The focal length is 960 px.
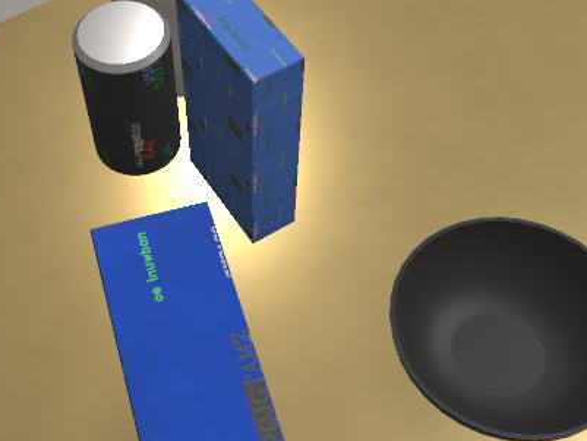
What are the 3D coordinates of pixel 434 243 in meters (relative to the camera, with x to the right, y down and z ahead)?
(0.091, 0.015, 0.636)

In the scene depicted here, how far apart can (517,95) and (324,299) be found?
24.1cm

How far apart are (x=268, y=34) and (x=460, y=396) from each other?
25.8 centimetres

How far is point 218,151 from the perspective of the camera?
2.136 ft

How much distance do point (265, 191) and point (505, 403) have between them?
0.204 m

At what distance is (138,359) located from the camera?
0.401 meters

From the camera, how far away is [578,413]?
59.9 cm

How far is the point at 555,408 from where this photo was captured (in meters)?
0.614

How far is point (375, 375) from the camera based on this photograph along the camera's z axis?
2.075ft

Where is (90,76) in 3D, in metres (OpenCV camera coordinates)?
(-0.135, -0.095, 0.625)

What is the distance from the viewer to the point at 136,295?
41.8cm

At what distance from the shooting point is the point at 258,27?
563mm

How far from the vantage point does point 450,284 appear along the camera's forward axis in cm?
65.5

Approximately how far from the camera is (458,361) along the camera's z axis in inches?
25.05

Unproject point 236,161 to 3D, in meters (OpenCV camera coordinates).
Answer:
(-0.038, -0.039, 0.629)
